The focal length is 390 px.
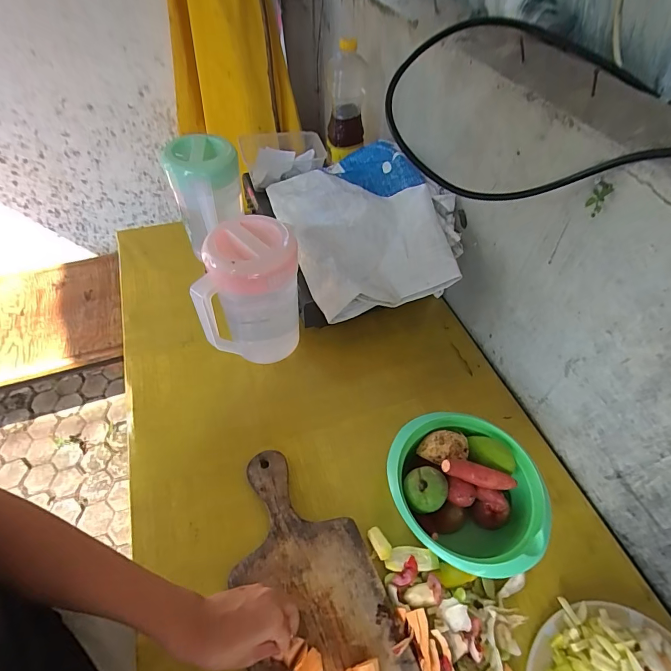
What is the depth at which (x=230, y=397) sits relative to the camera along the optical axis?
25.25 inches

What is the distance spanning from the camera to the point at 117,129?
104.6 centimetres

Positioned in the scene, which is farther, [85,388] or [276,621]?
[85,388]

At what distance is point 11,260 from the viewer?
1.244 metres

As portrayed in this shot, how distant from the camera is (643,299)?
0.411 m

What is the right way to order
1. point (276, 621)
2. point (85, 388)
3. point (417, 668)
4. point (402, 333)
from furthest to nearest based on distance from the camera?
point (85, 388)
point (402, 333)
point (417, 668)
point (276, 621)

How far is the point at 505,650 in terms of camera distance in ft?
1.387

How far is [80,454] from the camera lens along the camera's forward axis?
54.40 inches

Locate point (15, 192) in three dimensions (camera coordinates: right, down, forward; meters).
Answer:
(-0.876, -0.392, 1.087)

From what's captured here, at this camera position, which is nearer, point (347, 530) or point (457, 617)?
point (457, 617)

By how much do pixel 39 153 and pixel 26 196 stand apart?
0.461 ft

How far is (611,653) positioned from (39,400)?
5.931 ft

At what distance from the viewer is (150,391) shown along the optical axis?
644 mm

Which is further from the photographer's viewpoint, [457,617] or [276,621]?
[457,617]

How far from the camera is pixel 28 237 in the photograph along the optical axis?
1.204 m

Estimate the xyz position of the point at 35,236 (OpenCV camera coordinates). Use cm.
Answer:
(-91.3, -30.1, 120.6)

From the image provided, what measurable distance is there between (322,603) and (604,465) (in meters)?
0.405

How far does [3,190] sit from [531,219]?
130.6 cm

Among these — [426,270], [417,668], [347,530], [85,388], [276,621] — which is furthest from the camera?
[85,388]

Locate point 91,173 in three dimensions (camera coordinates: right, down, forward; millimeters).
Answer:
(-688, -457, 1119)

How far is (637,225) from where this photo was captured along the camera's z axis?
1.276ft

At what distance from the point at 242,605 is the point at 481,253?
0.585 m

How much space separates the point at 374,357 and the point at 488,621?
0.405 meters
